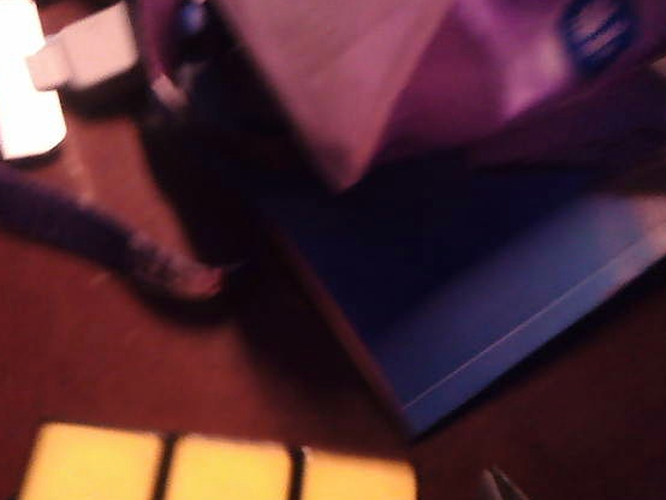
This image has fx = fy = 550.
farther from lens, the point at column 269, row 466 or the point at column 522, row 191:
The point at column 522, row 191.
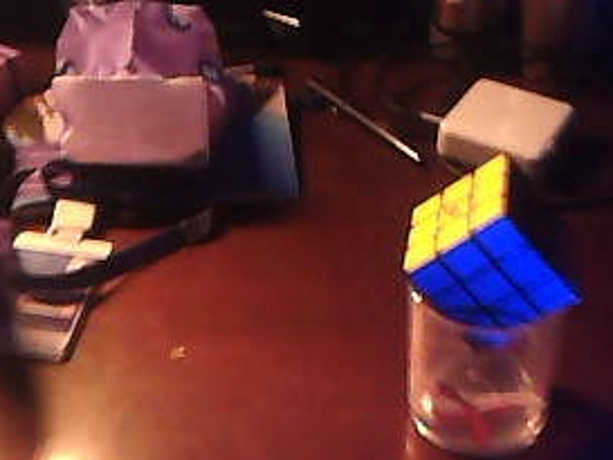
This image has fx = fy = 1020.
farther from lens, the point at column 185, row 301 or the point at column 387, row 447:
The point at column 185, row 301.
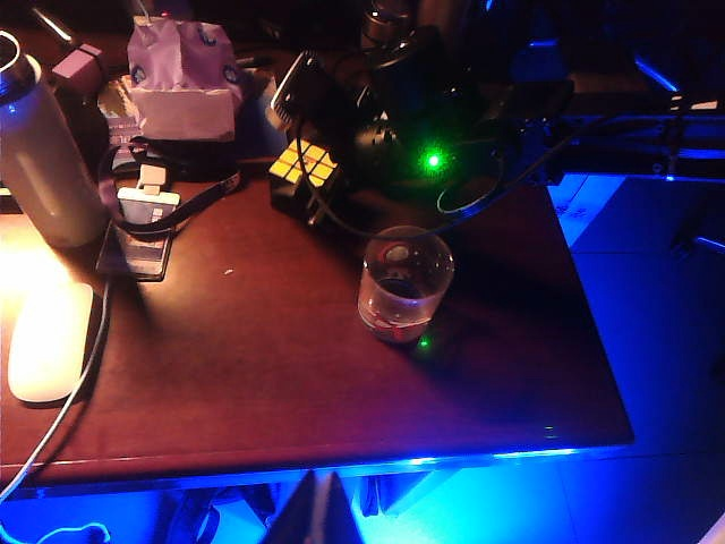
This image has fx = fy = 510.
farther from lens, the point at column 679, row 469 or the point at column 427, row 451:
The point at column 679, row 469.
